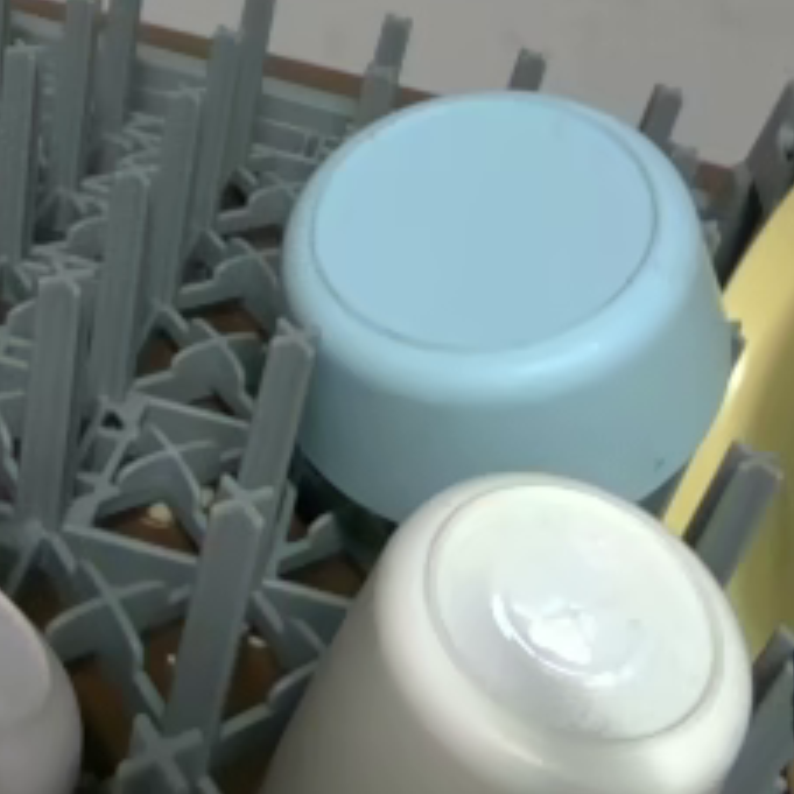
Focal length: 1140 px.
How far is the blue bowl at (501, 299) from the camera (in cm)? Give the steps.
True span ≈ 9.3 cm
Edges: (301, 324), (715, 280)
Apparent span = √((715 - 301)² + (324 - 280)²) = 416 px
Distance from the camera = focal length × true span / apparent span = 1140 × 9.3 / 416 = 25.5 cm
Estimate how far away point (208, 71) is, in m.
0.451
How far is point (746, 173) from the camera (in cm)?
46.5
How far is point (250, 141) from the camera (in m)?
0.475
